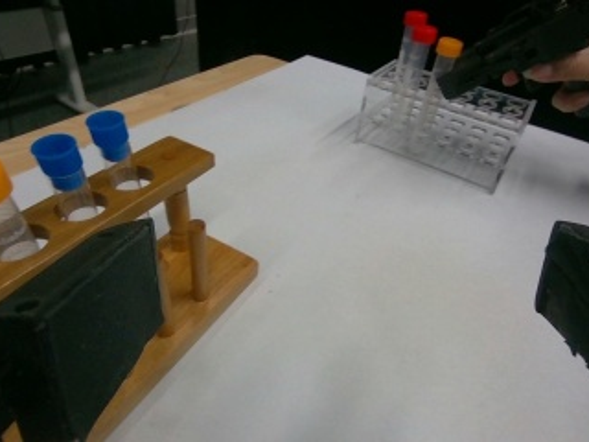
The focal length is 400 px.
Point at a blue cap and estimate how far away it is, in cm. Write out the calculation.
Position in the image: (105, 124)
Opposite edges: (103, 112), (114, 160)
Apparent size = √((114 − 103)² + (160 − 112)²) = 49 px
True size ≈ 2.2 cm
Distance from the camera = focal length × true size / apparent size = 400 × 2.2 / 49 = 18.0 cm
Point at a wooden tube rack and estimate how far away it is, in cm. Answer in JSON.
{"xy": [197, 280], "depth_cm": 22.6}
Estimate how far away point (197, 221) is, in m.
0.21
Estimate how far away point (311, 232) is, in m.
0.32
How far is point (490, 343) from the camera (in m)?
0.26
